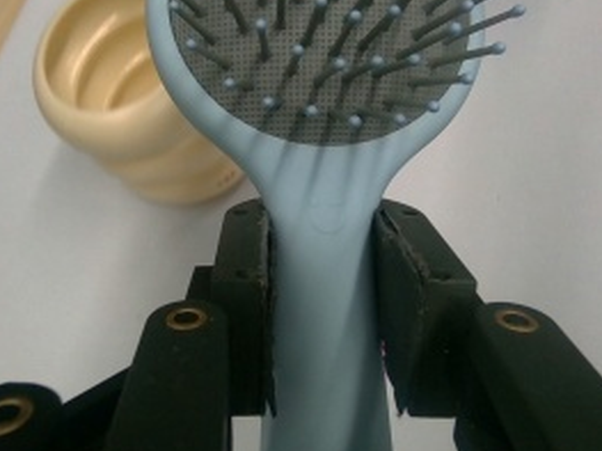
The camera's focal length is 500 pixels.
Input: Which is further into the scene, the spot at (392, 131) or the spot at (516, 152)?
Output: the spot at (516, 152)
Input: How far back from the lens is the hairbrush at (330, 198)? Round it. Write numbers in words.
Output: nine centimetres
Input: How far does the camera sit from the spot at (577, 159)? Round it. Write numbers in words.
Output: twenty-eight centimetres
